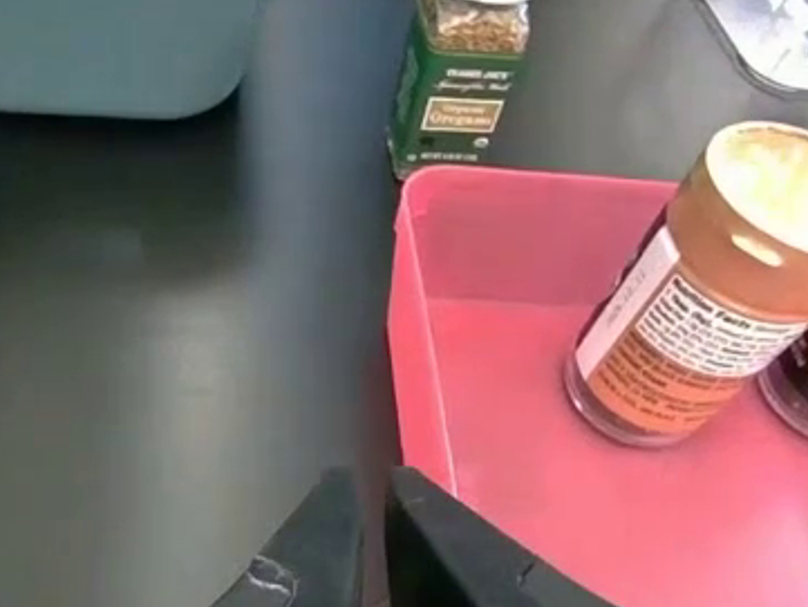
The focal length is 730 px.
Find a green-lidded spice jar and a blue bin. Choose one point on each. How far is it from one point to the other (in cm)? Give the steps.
Green-lidded spice jar: pixel (466, 48), depth ≈ 29.6 cm
Blue bin: pixel (128, 50), depth ≈ 31.6 cm
Offset across the image ≈ 14.3 cm
Depth offset = 31.6 - 29.6 = 2.0 cm
Total distance = sqrt(offset across the image^2 + depth offset^2) = sqrt(14.3^2 + 2.0^2) = 14.4 cm
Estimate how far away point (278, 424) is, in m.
0.276
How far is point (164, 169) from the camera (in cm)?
34.8
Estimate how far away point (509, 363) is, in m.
0.304
